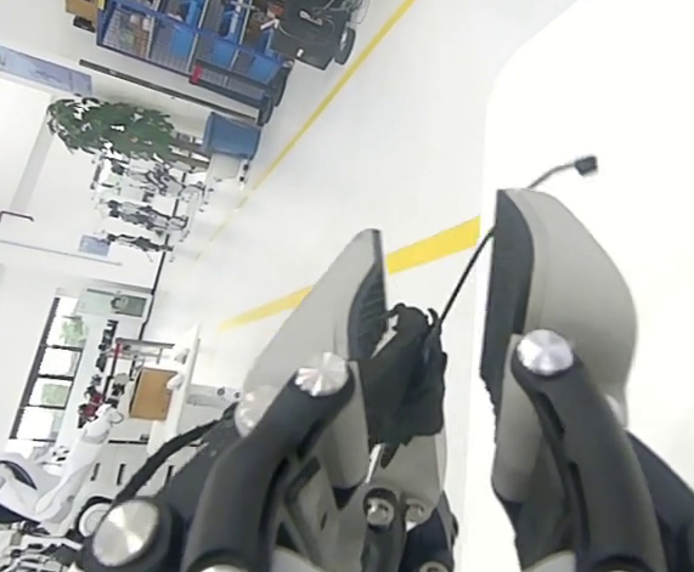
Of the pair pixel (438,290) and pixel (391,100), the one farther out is pixel (391,100).
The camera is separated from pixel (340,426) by 0.3 feet.
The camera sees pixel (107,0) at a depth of 14.4 feet.
